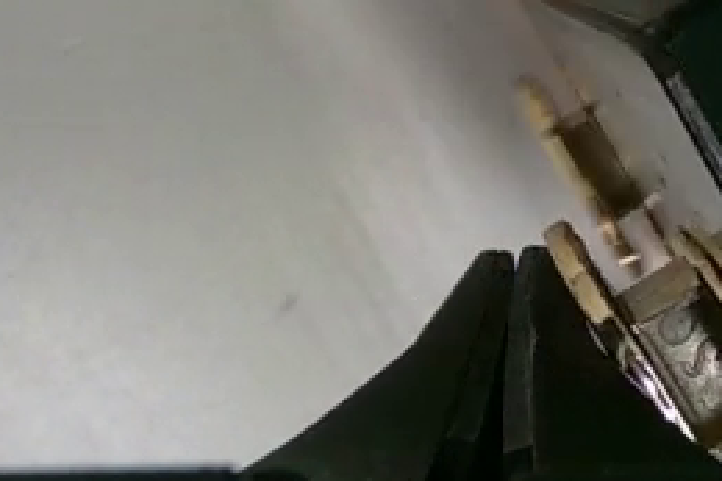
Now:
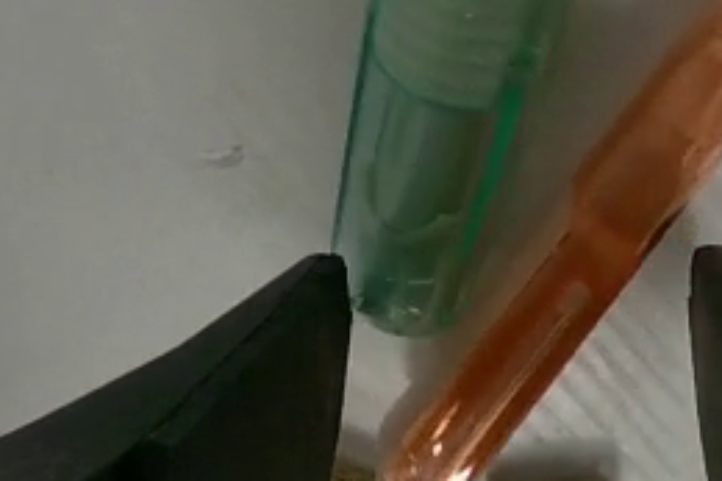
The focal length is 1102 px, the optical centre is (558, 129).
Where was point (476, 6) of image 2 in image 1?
out of view
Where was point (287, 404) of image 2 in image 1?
on the gripper
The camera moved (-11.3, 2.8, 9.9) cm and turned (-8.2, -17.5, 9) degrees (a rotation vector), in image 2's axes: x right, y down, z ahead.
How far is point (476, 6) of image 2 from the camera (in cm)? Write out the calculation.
Match in image 1: out of view, so can't triangulate
Estimated depth ≈ 13.5 cm
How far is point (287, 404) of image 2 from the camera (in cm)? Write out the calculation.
Match in image 1: it moves with the camera, so can't triangulate
Estimated depth ≈ 11.1 cm
